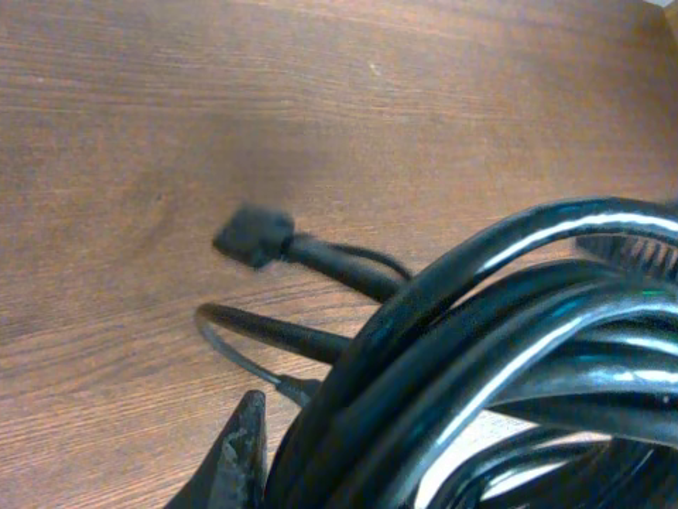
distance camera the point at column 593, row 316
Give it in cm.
7 cm

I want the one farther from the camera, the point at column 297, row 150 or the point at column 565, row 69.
the point at column 565, row 69

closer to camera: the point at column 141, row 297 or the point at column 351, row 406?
the point at column 351, row 406

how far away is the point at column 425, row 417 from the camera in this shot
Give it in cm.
6 cm

